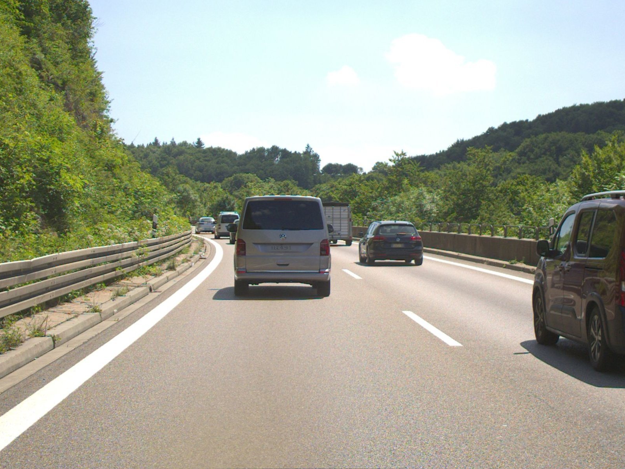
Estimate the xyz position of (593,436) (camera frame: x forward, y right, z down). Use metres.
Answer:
(9.57, 2.00, 1.43)

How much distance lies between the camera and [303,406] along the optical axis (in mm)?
10822

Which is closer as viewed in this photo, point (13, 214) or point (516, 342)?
point (516, 342)

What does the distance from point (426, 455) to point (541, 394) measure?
3.33m

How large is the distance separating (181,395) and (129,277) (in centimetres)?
1707

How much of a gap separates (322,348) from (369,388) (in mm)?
3467

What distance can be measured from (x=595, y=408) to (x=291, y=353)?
4.93 m

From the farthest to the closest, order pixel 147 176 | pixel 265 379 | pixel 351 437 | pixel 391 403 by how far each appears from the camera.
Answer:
pixel 147 176
pixel 265 379
pixel 391 403
pixel 351 437

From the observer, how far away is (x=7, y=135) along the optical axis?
2957 centimetres

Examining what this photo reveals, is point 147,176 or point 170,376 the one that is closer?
point 170,376

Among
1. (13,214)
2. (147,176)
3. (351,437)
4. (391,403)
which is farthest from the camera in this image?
(147,176)

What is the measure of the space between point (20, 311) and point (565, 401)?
7.69m

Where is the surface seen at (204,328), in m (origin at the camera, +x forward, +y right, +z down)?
(18.22, -1.47, 1.27)

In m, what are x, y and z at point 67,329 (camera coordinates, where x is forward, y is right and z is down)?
(16.47, -3.01, 1.16)

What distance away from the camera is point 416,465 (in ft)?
27.7

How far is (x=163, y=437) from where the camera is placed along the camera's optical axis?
9.29 meters

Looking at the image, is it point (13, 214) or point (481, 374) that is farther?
point (13, 214)

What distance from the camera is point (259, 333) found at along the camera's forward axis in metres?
17.6

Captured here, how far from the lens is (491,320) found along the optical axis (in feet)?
67.0

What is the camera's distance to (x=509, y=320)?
2040 centimetres

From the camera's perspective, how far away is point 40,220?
29212 millimetres

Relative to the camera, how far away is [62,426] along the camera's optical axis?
9.66 m

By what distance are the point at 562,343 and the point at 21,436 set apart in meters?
8.21
